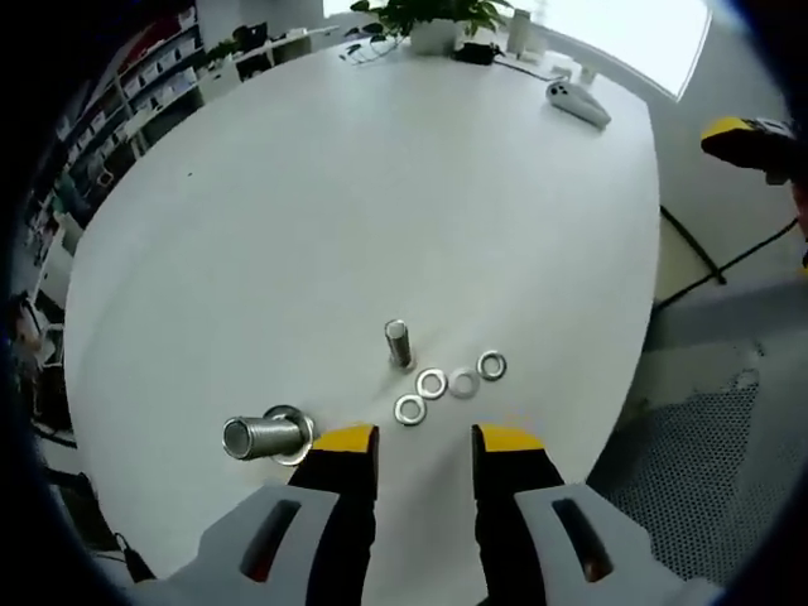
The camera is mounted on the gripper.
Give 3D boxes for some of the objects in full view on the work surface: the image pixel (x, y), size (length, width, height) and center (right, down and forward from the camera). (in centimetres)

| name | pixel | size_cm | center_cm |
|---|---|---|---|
| large silver bolt | [402, 356] | [1.0, 0.9, 6.2] | [-0.1, 2.5, 13.8] |

